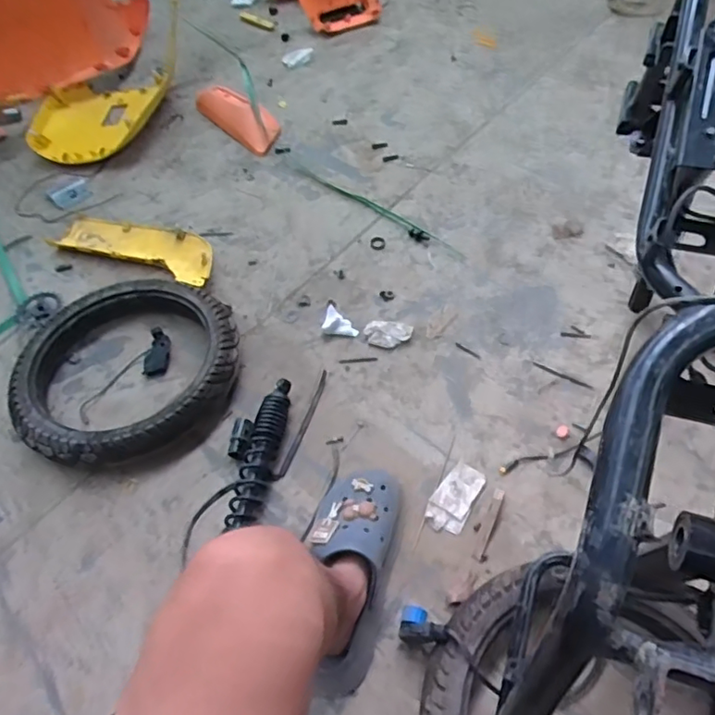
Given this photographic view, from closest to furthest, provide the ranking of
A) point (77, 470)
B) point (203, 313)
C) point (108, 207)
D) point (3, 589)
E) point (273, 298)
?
point (3, 589)
point (77, 470)
point (203, 313)
point (273, 298)
point (108, 207)

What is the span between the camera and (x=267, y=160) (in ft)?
4.349

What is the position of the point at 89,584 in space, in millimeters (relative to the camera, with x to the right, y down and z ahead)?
(-350, 296, 768)

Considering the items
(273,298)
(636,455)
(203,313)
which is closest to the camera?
(636,455)

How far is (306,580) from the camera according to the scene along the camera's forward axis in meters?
0.357

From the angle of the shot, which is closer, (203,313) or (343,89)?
(203,313)

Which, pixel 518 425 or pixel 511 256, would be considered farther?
pixel 511 256

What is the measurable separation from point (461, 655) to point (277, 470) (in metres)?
0.354

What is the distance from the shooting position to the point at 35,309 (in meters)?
1.024

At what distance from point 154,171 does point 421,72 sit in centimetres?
72.2

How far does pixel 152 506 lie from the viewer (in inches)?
32.78

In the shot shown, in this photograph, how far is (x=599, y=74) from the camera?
4.831 ft

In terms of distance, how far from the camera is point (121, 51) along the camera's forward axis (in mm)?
1605

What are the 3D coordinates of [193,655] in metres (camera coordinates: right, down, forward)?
(-0.087, 0.158, 0.311)

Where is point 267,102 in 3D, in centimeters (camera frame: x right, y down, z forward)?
(-21.9, -62.3, 143.8)

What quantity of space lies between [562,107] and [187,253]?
924 millimetres

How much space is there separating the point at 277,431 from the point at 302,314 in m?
0.249

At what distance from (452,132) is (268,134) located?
0.423 meters

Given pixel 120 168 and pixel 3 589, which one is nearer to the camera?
pixel 3 589

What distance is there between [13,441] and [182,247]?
45.6cm

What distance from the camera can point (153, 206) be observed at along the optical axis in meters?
1.223

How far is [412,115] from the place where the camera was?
4.557 feet

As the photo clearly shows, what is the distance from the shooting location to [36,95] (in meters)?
1.409
